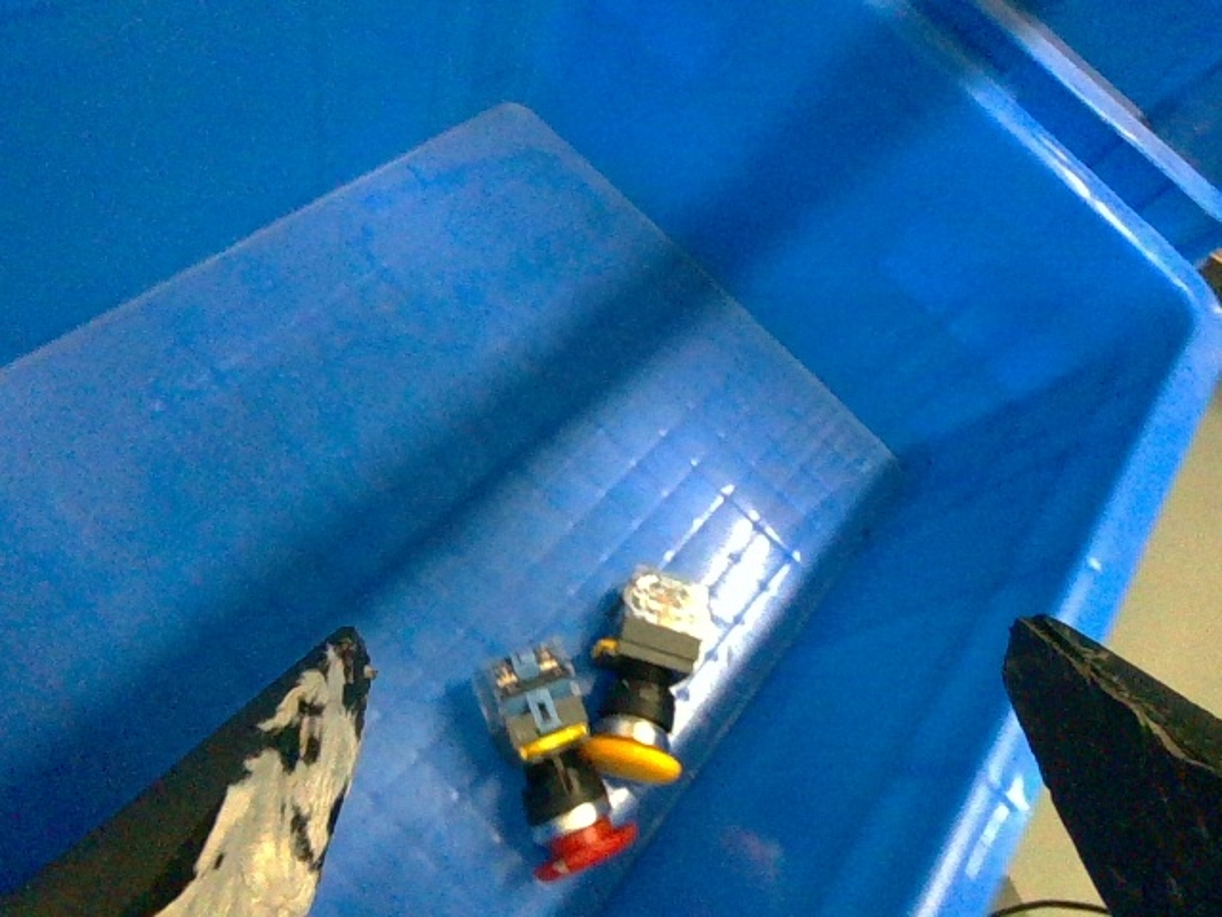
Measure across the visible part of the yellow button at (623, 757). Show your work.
Physical size ≈ 3.6 cm
Endpoints: (581, 749), (680, 769)
Size in the image = √((680 − 581)² + (769 − 749)²) = 101 px
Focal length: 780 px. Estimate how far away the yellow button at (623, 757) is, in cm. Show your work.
Distance from the camera = focal length × physical size ÷ size in the image = 780 × 3.6 ÷ 101 = 27.8 cm
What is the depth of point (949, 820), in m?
0.17
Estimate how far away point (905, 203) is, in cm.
31.6
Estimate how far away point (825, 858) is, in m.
0.19
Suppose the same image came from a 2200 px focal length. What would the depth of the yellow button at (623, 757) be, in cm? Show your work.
Distance from the camera = focal length × physical size ÷ size in the image = 2200 × 3.6 ÷ 101 = 78.4 cm
